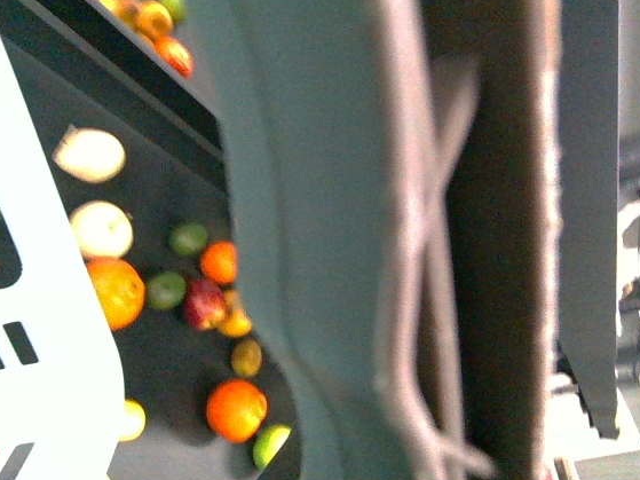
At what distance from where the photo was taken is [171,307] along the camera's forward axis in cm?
73.6

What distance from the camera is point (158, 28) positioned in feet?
2.97

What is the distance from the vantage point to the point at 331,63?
0.217ft

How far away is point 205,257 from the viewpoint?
2.756 ft

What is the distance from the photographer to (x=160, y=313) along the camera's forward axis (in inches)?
29.25
